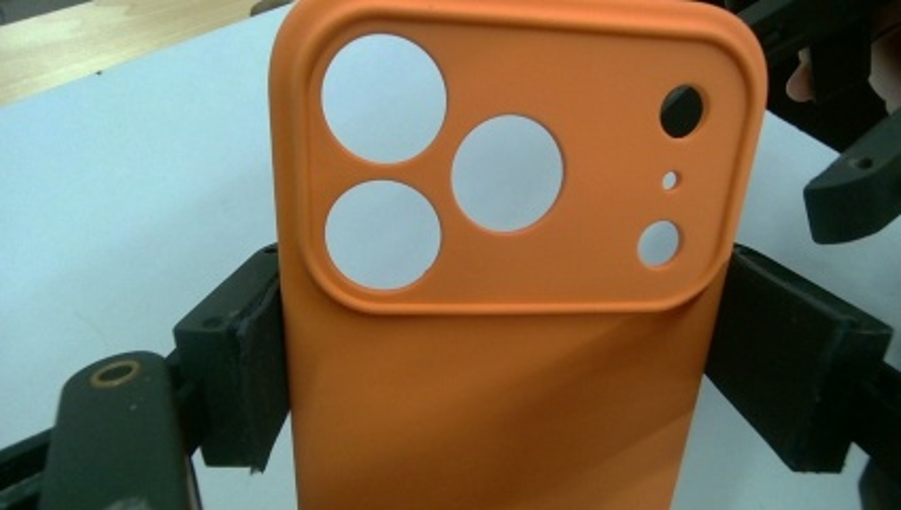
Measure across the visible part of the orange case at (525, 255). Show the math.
True span ≈ 7.3 cm
Endpoints: (281, 255), (727, 255)
Span in the image = 727 - 281 = 446 px
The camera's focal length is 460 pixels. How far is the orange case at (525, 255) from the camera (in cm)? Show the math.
Depth = focal length · true span / span in the image = 460 · 7.3 / 446 = 7.5 cm
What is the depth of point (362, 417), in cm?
8.1
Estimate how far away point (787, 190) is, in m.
0.35
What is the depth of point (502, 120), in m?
0.34
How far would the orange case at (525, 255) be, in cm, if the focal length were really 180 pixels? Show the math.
Depth = focal length · true span / span in the image = 180 · 7.3 / 446 = 2.9 cm
